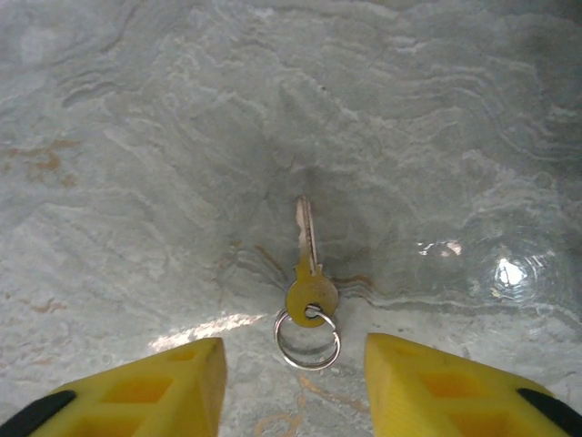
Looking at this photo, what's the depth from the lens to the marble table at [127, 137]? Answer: Approximately 10.2 cm.
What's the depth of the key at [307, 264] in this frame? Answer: Approximately 10.7 cm.
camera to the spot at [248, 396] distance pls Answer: Approximately 12.1 cm.
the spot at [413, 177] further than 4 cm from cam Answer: Yes.
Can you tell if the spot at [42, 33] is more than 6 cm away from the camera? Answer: Yes.
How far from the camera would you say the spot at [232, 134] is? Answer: Approximately 10.0 cm.
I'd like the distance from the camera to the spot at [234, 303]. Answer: Approximately 11.3 cm.
